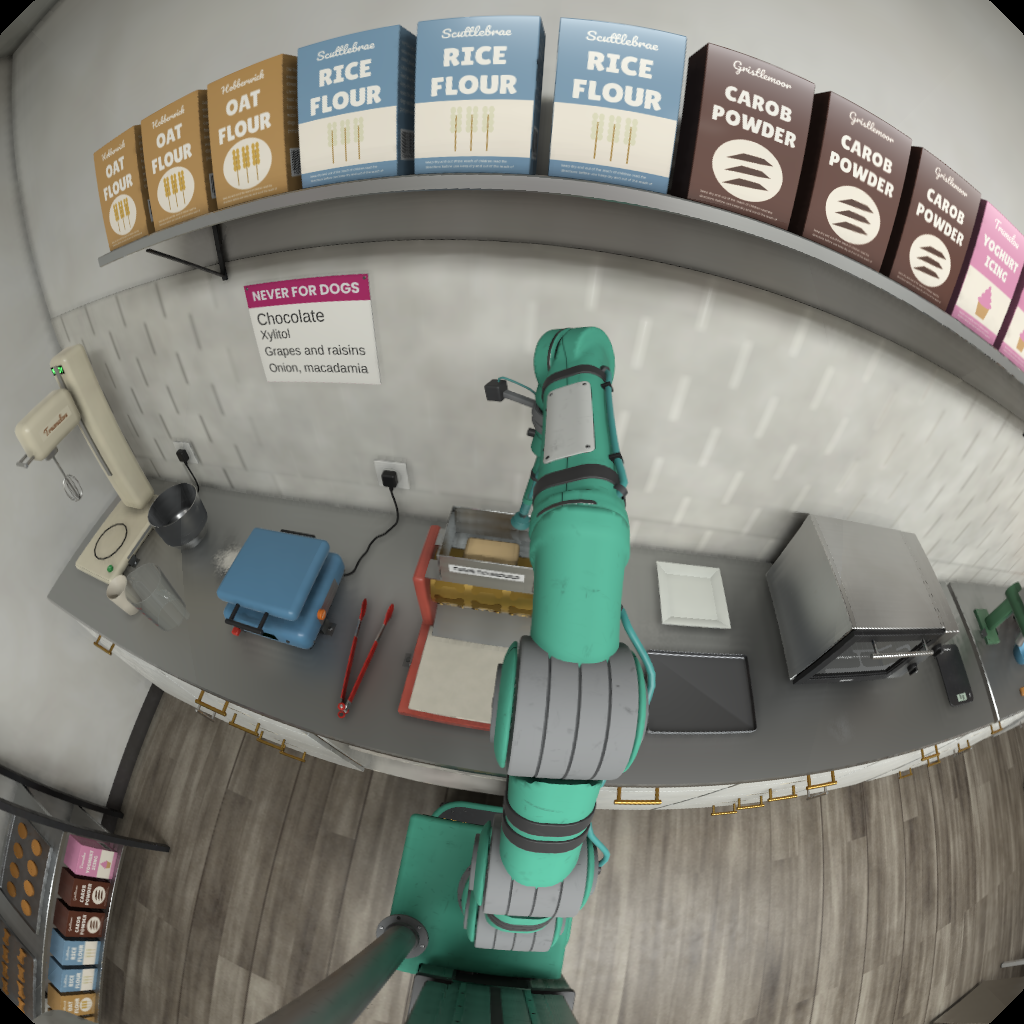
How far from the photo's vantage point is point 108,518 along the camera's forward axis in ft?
3.177

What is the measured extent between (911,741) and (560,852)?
114.2cm

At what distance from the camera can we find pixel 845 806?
1.180 metres

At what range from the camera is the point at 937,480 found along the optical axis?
28.91 inches

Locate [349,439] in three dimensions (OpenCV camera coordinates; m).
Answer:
(-0.386, -0.172, 0.942)

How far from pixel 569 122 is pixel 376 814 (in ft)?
6.256

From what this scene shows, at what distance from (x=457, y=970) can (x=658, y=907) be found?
113.8 centimetres

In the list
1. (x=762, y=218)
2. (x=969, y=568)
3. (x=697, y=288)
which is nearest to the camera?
(x=762, y=218)

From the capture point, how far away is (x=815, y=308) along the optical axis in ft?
1.845

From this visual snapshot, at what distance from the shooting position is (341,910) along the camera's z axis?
95.4cm

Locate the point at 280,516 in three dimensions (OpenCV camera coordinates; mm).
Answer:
(-662, 13, 1083)

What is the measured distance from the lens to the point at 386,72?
0.263 m

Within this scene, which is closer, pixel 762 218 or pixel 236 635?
pixel 762 218

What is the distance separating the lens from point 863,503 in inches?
33.29

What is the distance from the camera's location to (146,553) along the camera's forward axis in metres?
0.942

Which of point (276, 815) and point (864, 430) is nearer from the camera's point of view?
point (864, 430)

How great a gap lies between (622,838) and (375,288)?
6.124 ft

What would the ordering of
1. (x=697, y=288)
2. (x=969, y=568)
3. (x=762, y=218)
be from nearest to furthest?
1. (x=762, y=218)
2. (x=697, y=288)
3. (x=969, y=568)

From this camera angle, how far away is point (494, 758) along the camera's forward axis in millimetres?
697

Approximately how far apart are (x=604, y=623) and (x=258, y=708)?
81.4 centimetres

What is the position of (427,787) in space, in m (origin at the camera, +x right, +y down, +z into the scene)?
(-0.323, 1.055, 1.356)

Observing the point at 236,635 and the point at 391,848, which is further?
the point at 391,848

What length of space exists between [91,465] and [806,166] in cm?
207.8
